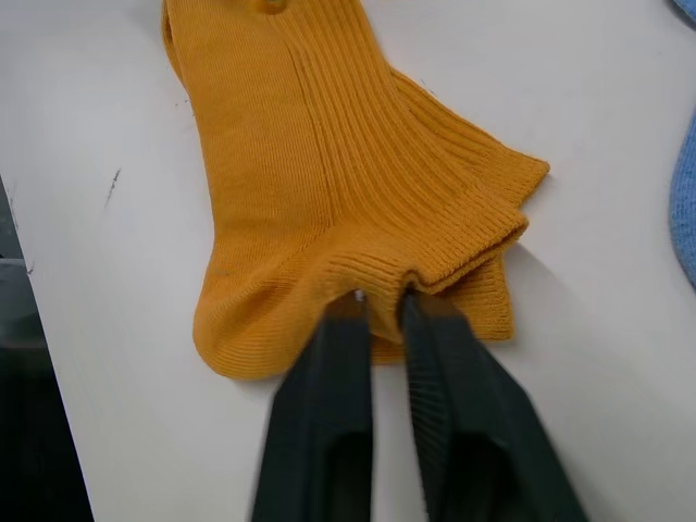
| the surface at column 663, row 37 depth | 154 mm. |
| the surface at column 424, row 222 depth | 128 mm. |
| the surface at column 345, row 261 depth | 103 mm. |
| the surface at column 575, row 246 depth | 127 mm. |
